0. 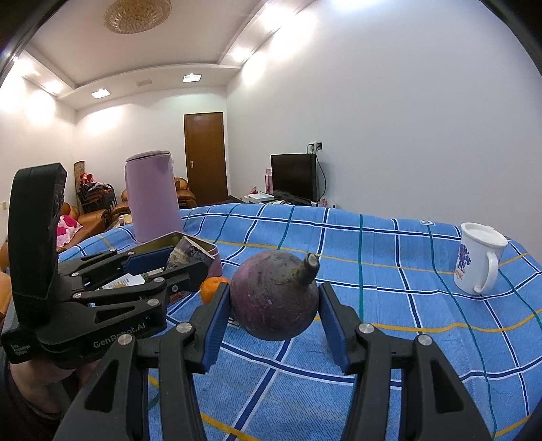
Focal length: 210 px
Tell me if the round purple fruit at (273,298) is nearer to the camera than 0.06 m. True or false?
False
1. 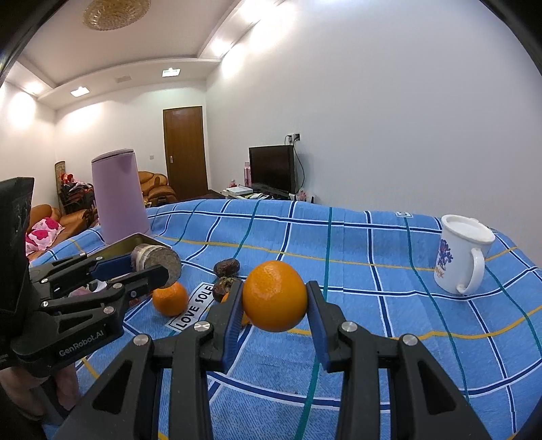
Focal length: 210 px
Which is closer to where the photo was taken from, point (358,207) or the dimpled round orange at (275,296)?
The dimpled round orange at (275,296)
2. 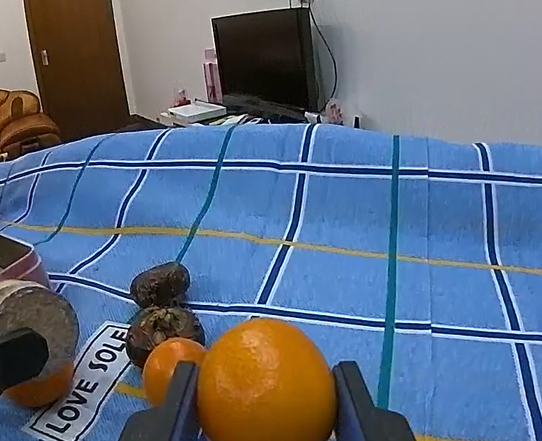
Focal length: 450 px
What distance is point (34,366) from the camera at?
0.13 m
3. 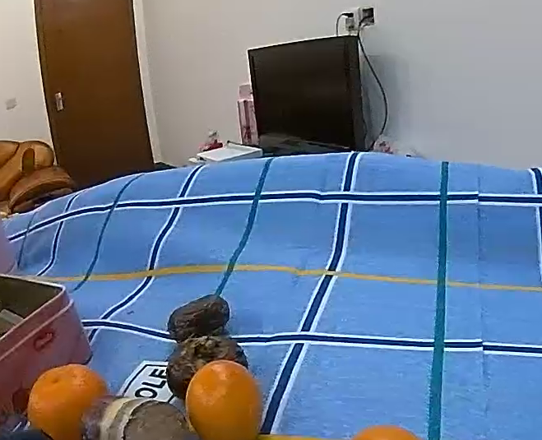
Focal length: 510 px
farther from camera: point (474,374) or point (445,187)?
Point (445,187)
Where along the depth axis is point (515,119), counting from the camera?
1.36 m
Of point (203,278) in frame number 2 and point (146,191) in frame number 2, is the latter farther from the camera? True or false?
True
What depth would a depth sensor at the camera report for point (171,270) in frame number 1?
0.16 m
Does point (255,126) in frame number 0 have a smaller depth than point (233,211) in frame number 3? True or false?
False
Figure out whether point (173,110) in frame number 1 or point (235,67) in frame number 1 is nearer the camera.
Point (235,67) in frame number 1
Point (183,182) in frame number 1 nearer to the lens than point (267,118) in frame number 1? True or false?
False
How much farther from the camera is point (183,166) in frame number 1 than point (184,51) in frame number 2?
1.00 m
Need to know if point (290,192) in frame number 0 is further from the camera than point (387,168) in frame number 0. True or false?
True
